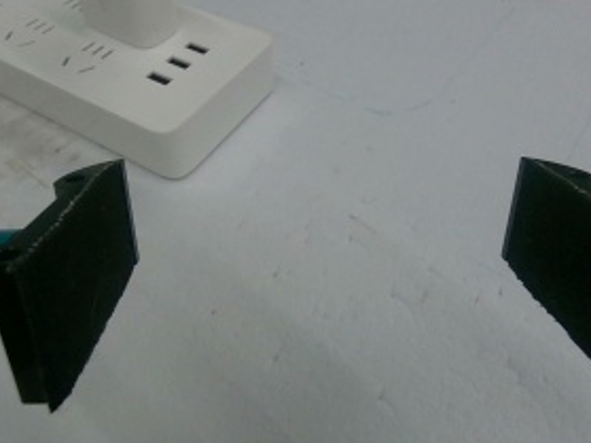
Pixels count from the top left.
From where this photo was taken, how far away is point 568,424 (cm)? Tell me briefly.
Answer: Point 568,424 is at a depth of 15.2 centimeters.
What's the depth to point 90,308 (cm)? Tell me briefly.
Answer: From the lens, point 90,308 is about 8.5 centimeters away.
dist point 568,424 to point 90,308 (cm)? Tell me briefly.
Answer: The straight-line distance between point 568,424 and point 90,308 is 15.2 centimeters.
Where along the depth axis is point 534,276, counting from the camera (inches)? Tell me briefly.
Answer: Point 534,276 has a depth from the camera of 3.9 inches.
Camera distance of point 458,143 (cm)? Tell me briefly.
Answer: In this image, the depth of point 458,143 is roughly 22.8 centimeters.
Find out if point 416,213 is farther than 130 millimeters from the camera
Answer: Yes
